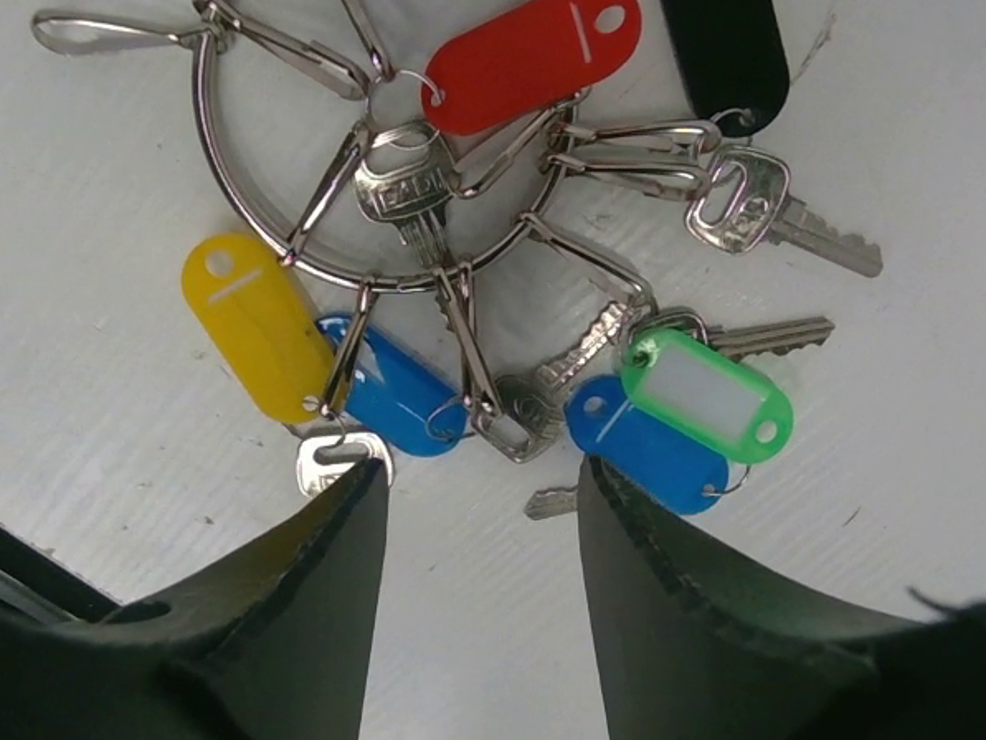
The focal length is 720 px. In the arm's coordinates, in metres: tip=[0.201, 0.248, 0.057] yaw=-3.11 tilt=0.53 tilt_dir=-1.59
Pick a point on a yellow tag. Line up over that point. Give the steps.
Yellow tag: at (245, 296)
Spot straight below the gripper: (477, 408)
Offset right in the picture ≈ -0.053 m
Offset up in the picture ≈ 0.031 m
Picture right, in the arm's axes = (cos(yaw), sin(yaw)) = (cos(-3.11), sin(-3.11)) = (-1.000, -0.032)
Picture up, in the arm's axes = (-sin(yaw), cos(yaw)) = (0.032, -1.000)
Move = offset right * picture right + offset up * picture up = -0.053 * (-1.000, -0.032) + 0.031 * (0.032, -1.000) = (0.054, -0.029) m
Goal = tip + move = (0.201, 0.248) + (0.054, -0.029) = (0.255, 0.219) m
Distance to move = sqrt(0.054^2 + (-0.029)^2) = 0.061 m
Lined up to begin with (within 0.02 m)? 0.061 >= 0.02, so no
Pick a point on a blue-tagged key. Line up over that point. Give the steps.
Blue-tagged key: at (405, 407)
Spot straight below the gripper: (477, 408)
Offset right in the picture ≈ -0.018 m
Offset up in the picture ≈ 0.001 m
Picture right, in the arm's axes = (cos(yaw), sin(yaw)) = (cos(-3.11), sin(-3.11)) = (-1.000, -0.032)
Picture up, in the arm's axes = (-sin(yaw), cos(yaw)) = (0.032, -1.000)
Move = offset right * picture right + offset up * picture up = -0.018 * (-1.000, -0.032) + 0.001 * (0.032, -1.000) = (0.018, 0.000) m
Goal = tip + move = (0.201, 0.248) + (0.018, 0.000) = (0.219, 0.248) m
Distance to move = sqrt(0.018^2 + 0.000^2) = 0.018 m
Lined up to begin with (within 0.02 m)? 0.018 < 0.02, so yes
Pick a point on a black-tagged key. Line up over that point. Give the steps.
Black-tagged key: at (720, 18)
Spot straight below the gripper: (477, 408)
Offset right in the picture ≈ 0.054 m
Offset up in the picture ≈ 0.089 m
Picture right, in the arm's axes = (cos(yaw), sin(yaw)) = (cos(-3.11), sin(-3.11)) = (-1.000, -0.032)
Picture up, in the arm's axes = (-sin(yaw), cos(yaw)) = (0.032, -1.000)
Move = offset right * picture right + offset up * picture up = 0.054 * (-1.000, -0.032) + 0.089 * (0.032, -1.000) = (-0.051, -0.091) m
Goal = tip + move = (0.201, 0.248) + (-0.051, -0.091) = (0.150, 0.157) m
Distance to move = sqrt((-0.051)^2 + (-0.091)^2) = 0.104 m
Lined up to begin with (within 0.02 m)? 0.104 >= 0.02, so no
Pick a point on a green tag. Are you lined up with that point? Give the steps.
Green tag: at (697, 390)
Spot straight below the gripper: (477, 408)
Offset right in the picture ≈ 0.056 m
Offset up in the picture ≈ 0.004 m
Picture right, in the arm's axes = (cos(yaw), sin(yaw)) = (cos(-3.11), sin(-3.11)) = (-1.000, -0.032)
Picture up, in the arm's axes = (-sin(yaw), cos(yaw)) = (0.032, -1.000)
Move = offset right * picture right + offset up * picture up = 0.056 * (-1.000, -0.032) + 0.004 * (0.032, -1.000) = (-0.056, -0.006) m
Goal = tip + move = (0.201, 0.248) + (-0.056, -0.006) = (0.145, 0.242) m
Distance to move = sqrt((-0.056)^2 + (-0.006)^2) = 0.056 m
Lined up (within 0.02 m)? 0.056 >= 0.02, so no
